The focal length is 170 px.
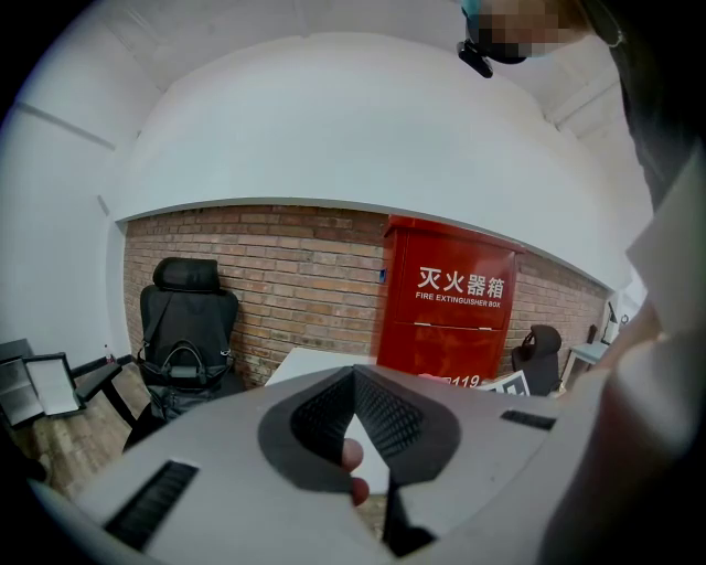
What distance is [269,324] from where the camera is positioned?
31.26 inches

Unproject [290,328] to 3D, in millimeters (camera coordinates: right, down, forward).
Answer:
(-307, 225, 793)

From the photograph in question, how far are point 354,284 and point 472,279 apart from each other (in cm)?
52.5

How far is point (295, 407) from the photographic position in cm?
5.9

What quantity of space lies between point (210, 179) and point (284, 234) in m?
0.488

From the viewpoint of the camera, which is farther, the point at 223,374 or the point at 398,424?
the point at 223,374

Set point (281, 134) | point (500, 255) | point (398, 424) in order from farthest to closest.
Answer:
point (281, 134)
point (500, 255)
point (398, 424)

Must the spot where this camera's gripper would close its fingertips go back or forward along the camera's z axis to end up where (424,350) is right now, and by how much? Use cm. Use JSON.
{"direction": "forward", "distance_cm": 22.8}

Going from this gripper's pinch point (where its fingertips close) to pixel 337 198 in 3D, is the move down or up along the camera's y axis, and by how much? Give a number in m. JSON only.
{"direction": "up", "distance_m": 0.389}

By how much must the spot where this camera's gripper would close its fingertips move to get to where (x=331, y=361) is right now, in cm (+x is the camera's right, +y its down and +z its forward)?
(-10.1, 30.1, 60.4)

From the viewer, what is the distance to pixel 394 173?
1.961 feet

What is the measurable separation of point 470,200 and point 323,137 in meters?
0.696

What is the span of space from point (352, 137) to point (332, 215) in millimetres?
364

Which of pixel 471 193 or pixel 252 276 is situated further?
pixel 252 276

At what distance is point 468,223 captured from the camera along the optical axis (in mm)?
617

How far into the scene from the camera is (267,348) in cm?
80.1

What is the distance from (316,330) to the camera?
0.793 metres

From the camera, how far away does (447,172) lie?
0.593 meters

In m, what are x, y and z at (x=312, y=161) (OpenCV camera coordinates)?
(-0.162, -0.504, 0.591)

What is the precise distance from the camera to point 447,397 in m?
0.061

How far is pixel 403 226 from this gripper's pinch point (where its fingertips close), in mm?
287

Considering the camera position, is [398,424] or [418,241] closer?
[398,424]

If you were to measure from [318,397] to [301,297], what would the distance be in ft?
2.459

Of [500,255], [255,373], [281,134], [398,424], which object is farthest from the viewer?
[255,373]

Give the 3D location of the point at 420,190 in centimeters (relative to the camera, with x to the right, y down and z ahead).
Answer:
(28.2, -38.2, 60.5)

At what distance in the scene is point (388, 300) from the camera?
0.339 m

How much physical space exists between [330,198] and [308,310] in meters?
0.517
